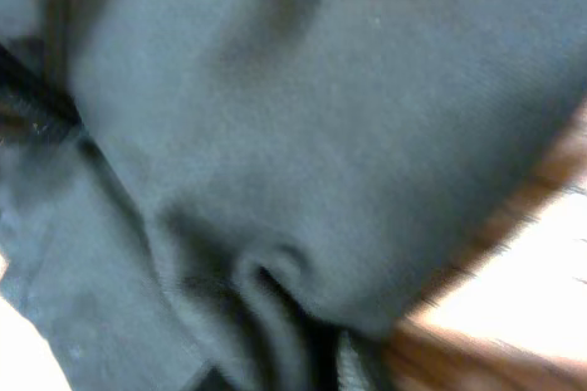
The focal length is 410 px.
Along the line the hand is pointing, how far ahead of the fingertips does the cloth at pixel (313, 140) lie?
about 3.5 centimetres
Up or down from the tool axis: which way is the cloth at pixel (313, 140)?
up
